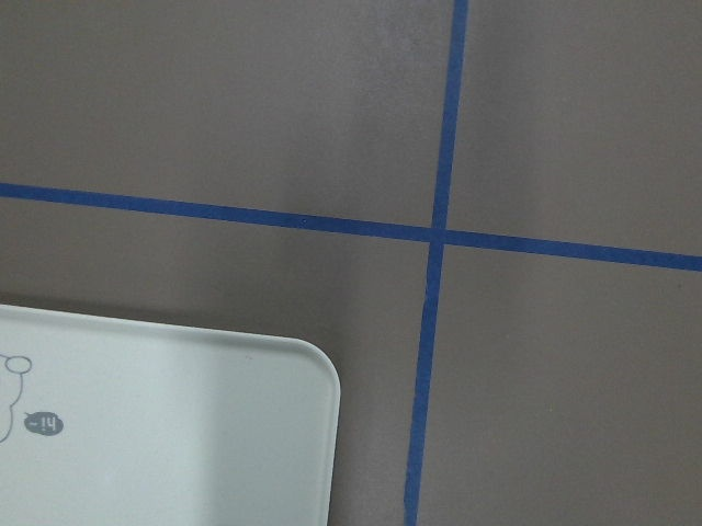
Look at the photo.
- the surface at (x=624, y=403) depth (from camera): 33.5 cm
- camera-to-surface at (x=240, y=436) distance: 34.0 cm
- the surface at (x=434, y=63) z-depth: 35.7 cm
- measured depth of the surface at (x=466, y=461): 33.9 cm
- distance between the surface at (x=695, y=151) and the surface at (x=11, y=60): 50.3 cm
- the surface at (x=695, y=151) camera range: 35.0 cm
- the surface at (x=11, y=60) camera distance: 38.1 cm
- the surface at (x=373, y=223) distance to camera: 35.2 cm
